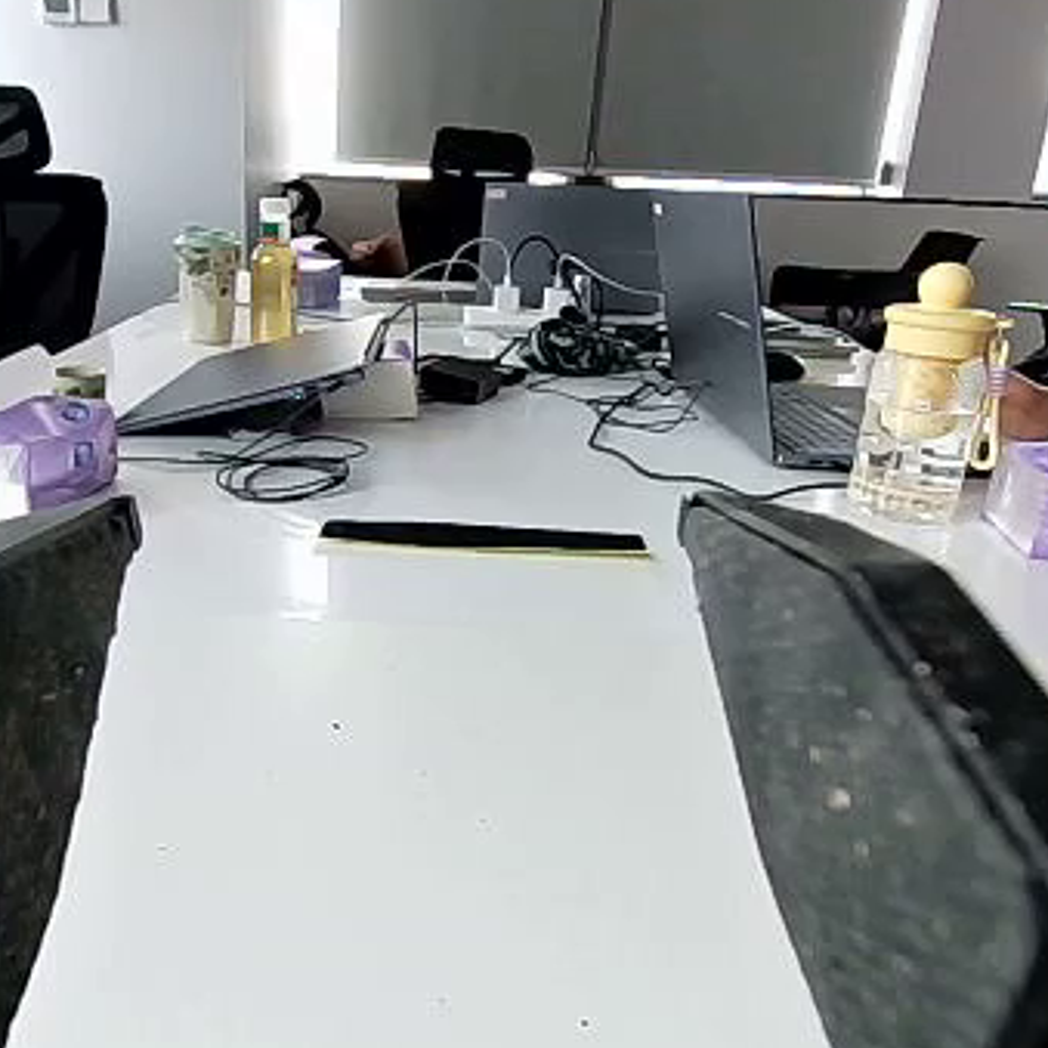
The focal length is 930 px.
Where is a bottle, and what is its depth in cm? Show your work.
Pixel: (932, 397)
Endpoints: (912, 519), (962, 267)
Span in pixels = sqrt((962 - 912)^2 + (519 - 267)^2) = 257 px
Physical span: about 18.1 cm
Depth = focal length * physical span / span in pixels = 930 * 18.1 / 257 = 65.5 cm
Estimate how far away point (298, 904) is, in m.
0.311
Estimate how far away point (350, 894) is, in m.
0.316
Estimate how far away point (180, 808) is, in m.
0.354
